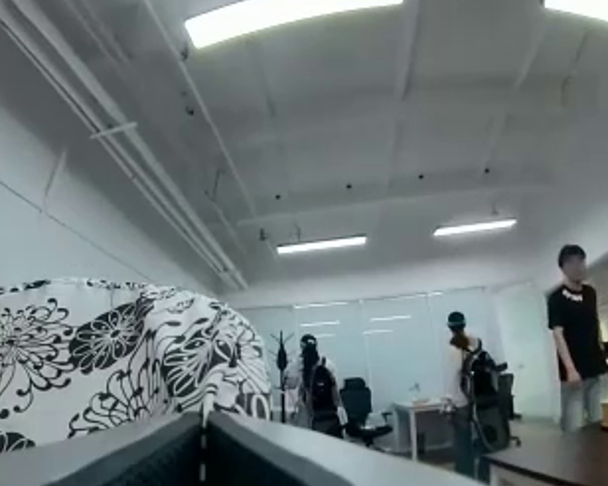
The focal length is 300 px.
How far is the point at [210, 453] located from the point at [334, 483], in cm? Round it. 5 cm
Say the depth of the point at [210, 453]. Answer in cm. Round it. 9 cm
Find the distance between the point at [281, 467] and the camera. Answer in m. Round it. 0.07 m
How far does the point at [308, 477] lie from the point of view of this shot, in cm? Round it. 6 cm
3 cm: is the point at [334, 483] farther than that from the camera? yes
